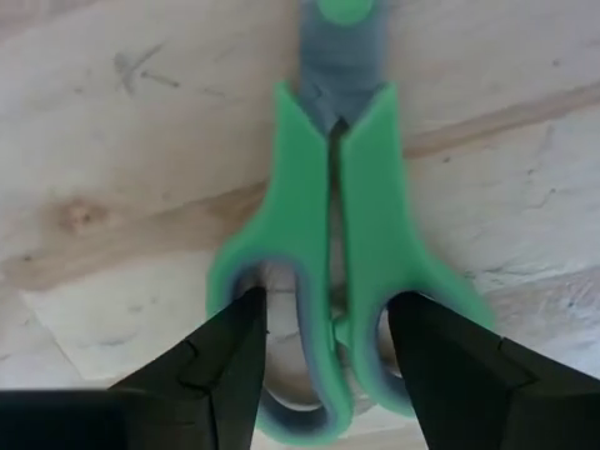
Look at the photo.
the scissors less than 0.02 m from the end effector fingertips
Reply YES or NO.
NO.
